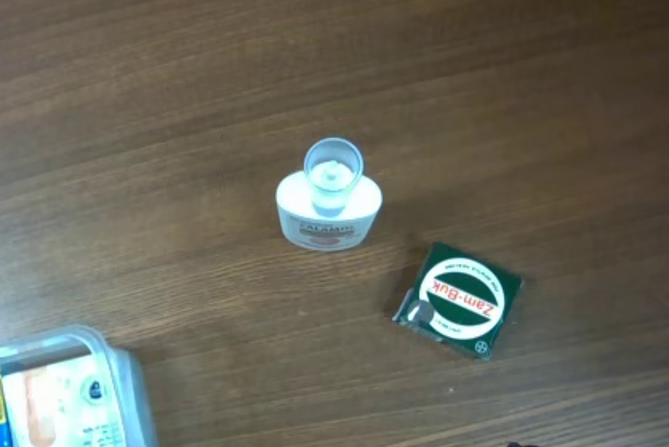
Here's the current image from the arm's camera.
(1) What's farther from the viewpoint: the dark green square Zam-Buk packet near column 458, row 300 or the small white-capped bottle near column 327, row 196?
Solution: the dark green square Zam-Buk packet
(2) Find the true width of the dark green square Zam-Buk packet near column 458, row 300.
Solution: ~63 mm
